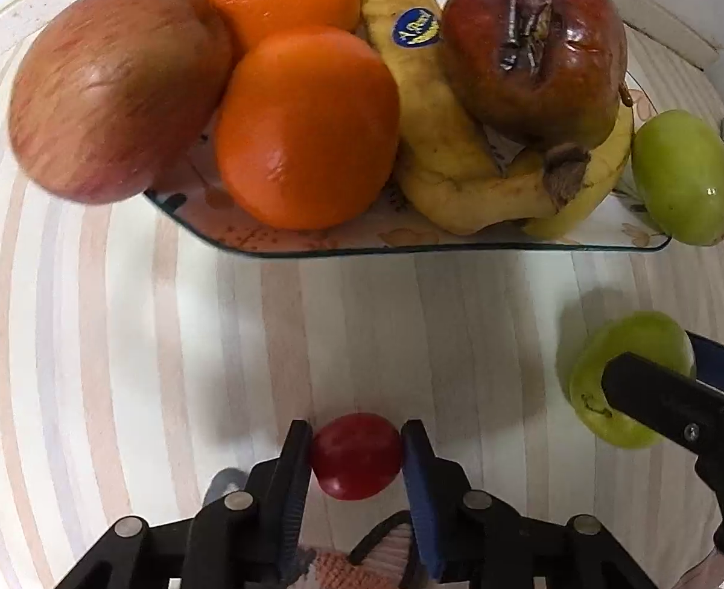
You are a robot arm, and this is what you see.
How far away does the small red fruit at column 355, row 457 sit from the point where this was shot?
Approximately 10cm

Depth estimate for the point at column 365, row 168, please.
Approximately 9cm

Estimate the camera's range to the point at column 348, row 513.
Approximately 12cm

